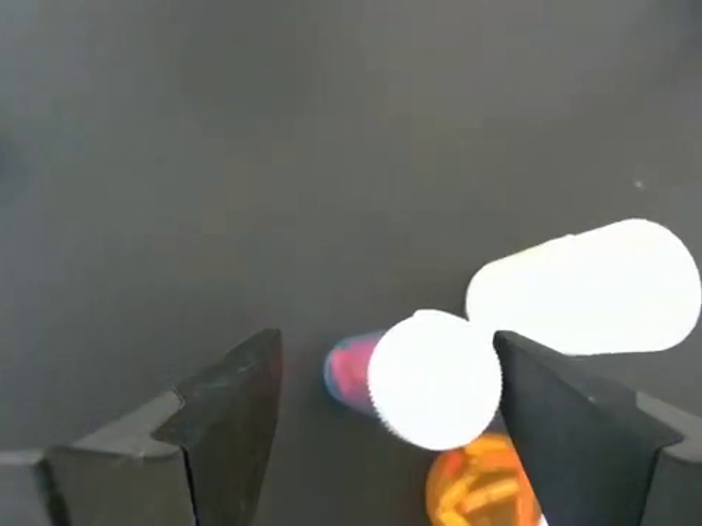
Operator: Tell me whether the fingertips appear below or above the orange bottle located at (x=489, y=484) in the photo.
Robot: above
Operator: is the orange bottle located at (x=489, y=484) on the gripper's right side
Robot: yes
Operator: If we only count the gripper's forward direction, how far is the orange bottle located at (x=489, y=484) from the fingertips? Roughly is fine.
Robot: 2 cm
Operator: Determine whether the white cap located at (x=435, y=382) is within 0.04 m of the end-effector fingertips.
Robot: yes
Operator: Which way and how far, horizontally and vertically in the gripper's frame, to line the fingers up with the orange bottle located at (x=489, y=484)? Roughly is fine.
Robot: right 3 cm / down 6 cm
